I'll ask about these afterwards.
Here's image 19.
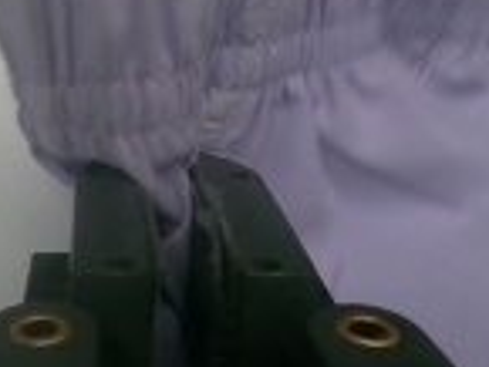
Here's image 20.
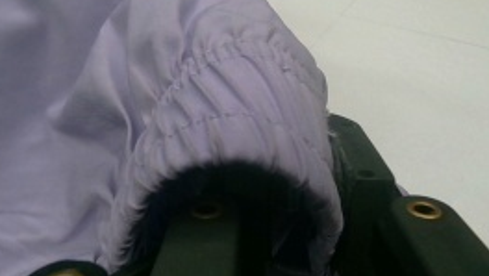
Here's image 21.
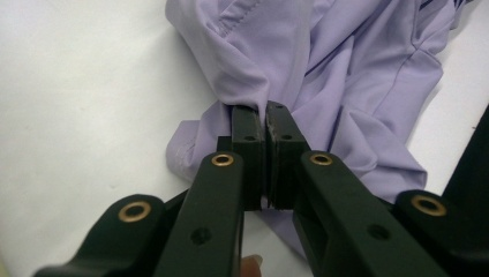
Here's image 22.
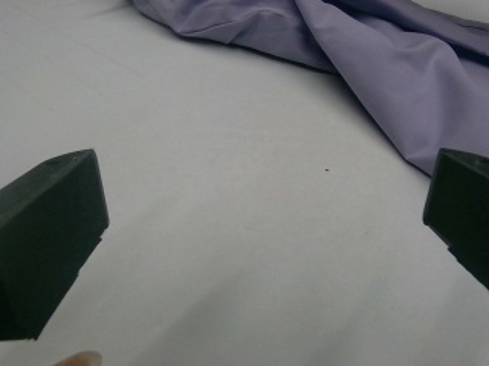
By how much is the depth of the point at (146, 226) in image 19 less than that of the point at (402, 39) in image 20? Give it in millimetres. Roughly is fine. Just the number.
199

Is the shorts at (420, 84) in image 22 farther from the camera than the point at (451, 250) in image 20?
Yes.

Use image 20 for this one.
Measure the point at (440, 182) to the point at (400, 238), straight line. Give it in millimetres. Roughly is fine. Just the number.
144

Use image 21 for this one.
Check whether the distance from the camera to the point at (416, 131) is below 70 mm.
No.

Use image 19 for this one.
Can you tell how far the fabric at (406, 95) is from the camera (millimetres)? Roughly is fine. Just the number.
166

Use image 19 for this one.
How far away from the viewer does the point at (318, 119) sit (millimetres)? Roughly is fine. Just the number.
152

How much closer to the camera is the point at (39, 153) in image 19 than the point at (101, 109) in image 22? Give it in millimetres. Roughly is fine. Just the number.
73

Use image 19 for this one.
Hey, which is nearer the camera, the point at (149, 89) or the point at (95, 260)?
point at (95, 260)

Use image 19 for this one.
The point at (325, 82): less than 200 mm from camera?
Yes.

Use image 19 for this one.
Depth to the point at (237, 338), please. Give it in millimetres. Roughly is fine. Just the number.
78

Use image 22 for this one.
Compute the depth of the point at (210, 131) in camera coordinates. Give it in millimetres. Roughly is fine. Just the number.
191

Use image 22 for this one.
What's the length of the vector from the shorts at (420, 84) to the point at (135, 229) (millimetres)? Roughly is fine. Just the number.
187

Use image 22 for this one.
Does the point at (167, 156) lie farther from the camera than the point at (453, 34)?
No.

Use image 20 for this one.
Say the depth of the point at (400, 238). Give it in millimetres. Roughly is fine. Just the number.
65

